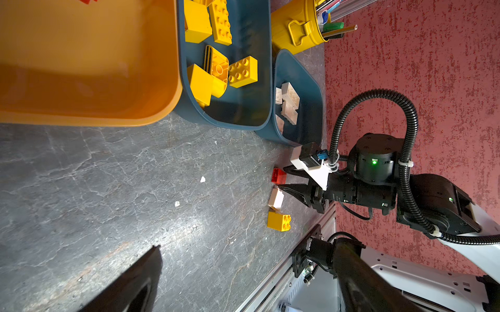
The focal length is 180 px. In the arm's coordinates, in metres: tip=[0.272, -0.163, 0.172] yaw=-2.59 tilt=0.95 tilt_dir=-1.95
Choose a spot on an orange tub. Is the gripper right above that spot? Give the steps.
Orange tub: at (81, 67)
Going straight down, the gripper lands at: (139, 206)
Offset right in the image ≈ -0.054 m
Offset up in the image ≈ 0.130 m
Image right, in the arm's axes = (cos(yaw), sin(yaw)) = (cos(-2.59), sin(-2.59)) = (-0.852, -0.524)
Image up, in the arm's axes = (-sin(yaw), cos(yaw)) = (0.524, -0.852)
Move = offset right × image right + offset up × image up = -0.054 × (-0.852, -0.524) + 0.130 × (0.524, -0.852) = (0.114, -0.082) m
New position = tip + move = (0.272, -0.163) + (0.114, -0.082) = (0.386, -0.245) m
Distance to move = √(0.114² + (-0.082)²) = 0.140 m
Lined up (within 0.02 m)? 0.140 ≥ 0.02, so no
